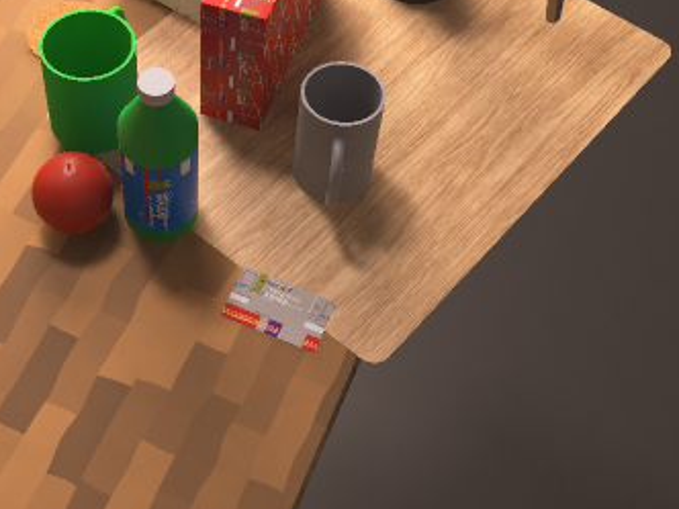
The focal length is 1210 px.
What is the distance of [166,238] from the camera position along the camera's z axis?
1080mm

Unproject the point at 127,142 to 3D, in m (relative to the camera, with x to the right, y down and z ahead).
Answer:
(-0.172, -0.092, 0.980)

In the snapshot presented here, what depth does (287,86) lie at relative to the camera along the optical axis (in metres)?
1.196

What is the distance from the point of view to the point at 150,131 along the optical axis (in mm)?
969

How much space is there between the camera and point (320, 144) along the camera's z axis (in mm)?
1058

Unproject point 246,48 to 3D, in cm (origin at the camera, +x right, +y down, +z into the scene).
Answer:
(-8.1, -18.3, 107.1)

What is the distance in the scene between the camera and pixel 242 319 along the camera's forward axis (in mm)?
1046

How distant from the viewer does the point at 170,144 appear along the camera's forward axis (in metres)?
0.977

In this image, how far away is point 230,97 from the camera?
1.132 metres

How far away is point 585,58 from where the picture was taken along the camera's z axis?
1.249 metres

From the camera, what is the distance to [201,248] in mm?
1083
